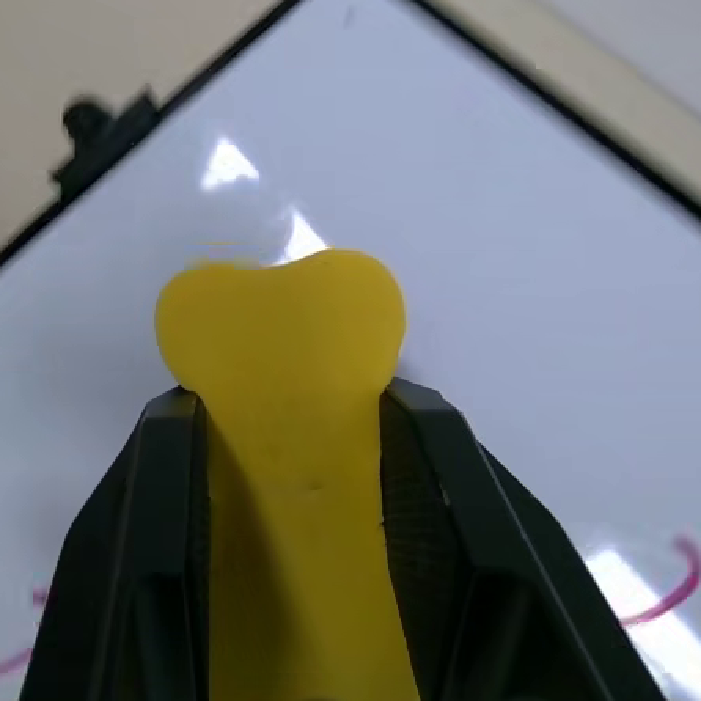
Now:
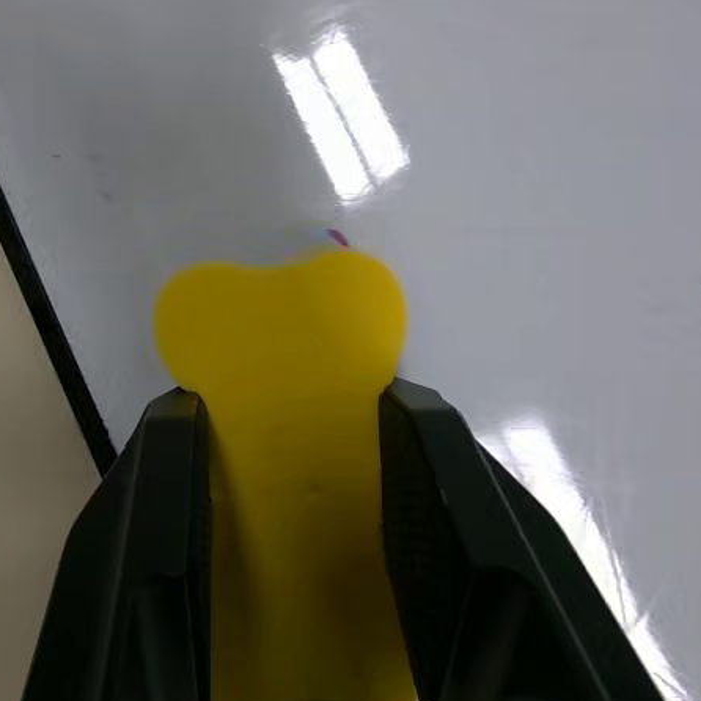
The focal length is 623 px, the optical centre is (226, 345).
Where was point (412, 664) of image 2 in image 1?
on the gripper
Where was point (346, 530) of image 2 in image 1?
moved
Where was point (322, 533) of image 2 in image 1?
moved
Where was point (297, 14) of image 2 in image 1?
hidden
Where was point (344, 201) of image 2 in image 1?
hidden
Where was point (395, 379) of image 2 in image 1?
on the gripper
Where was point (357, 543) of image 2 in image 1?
moved
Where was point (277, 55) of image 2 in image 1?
hidden
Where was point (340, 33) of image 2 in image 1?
hidden
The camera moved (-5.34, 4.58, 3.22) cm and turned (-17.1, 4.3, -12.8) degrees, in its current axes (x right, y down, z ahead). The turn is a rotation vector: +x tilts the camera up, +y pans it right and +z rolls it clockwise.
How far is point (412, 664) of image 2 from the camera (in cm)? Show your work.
Match in image 1: it moves with the camera, so can't triangulate
Depth by eye ~ 7.5 cm
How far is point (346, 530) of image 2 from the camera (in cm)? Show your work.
Match in image 1: it moved, so can't triangulate
Depth by eye ~ 8.8 cm
